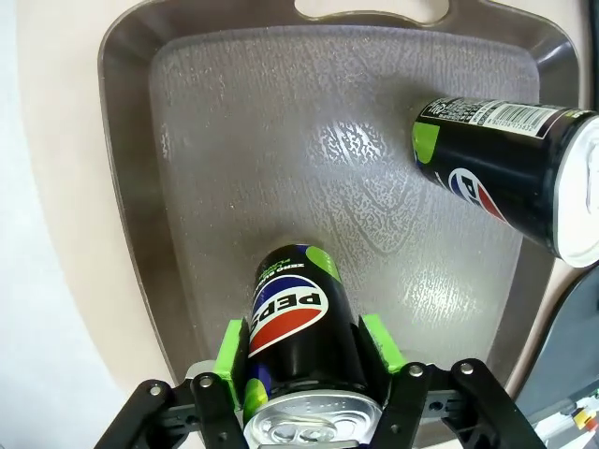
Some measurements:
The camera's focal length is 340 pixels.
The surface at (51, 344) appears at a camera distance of 23 centimeters.
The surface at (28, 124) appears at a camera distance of 16 centimeters.
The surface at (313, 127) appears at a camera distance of 18 centimeters.
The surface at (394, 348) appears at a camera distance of 11 centimeters.
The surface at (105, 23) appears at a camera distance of 14 centimeters.
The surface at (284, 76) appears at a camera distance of 16 centimeters.
